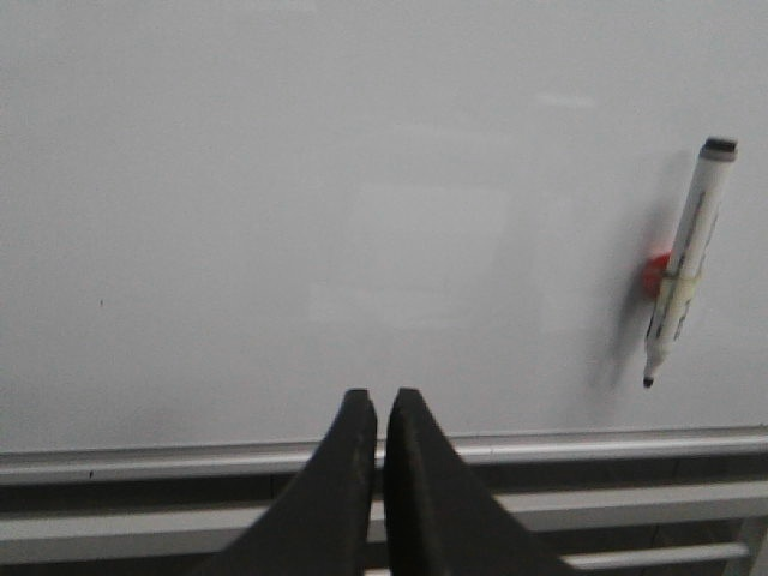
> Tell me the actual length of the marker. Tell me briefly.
5.2 inches or so.
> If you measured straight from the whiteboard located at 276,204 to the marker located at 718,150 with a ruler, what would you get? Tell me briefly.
7.8 inches
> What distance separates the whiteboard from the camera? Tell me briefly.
Looks like 10.7 inches.
